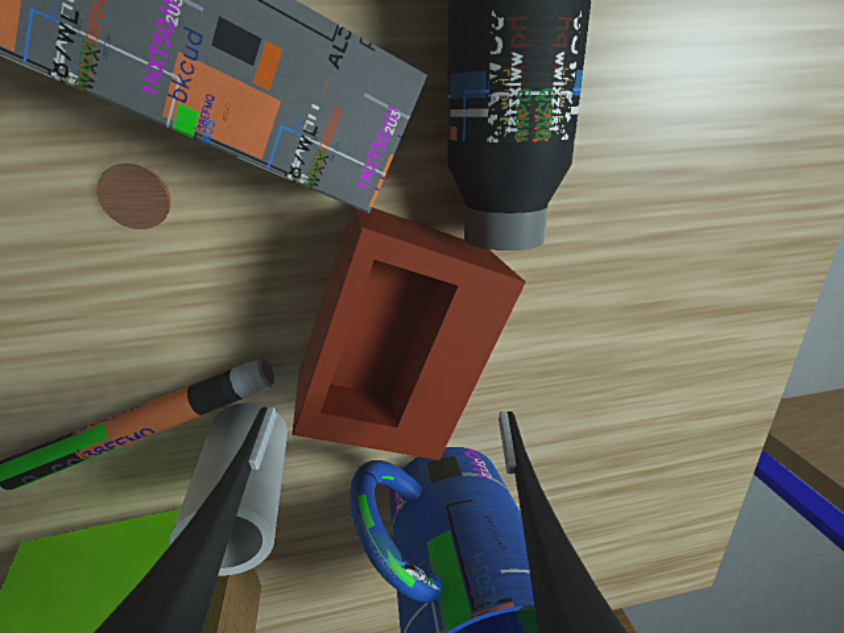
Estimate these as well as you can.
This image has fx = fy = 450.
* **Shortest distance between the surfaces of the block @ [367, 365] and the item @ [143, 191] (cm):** 6
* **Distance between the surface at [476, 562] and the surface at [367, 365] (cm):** 9
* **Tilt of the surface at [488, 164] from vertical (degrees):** 52
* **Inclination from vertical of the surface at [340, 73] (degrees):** 90
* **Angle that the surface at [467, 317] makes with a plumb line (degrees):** 90
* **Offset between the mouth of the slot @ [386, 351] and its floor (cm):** 2
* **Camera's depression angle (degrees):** 63
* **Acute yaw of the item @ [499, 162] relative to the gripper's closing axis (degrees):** 88
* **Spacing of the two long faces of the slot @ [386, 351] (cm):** 3
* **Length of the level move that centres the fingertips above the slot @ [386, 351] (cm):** 1
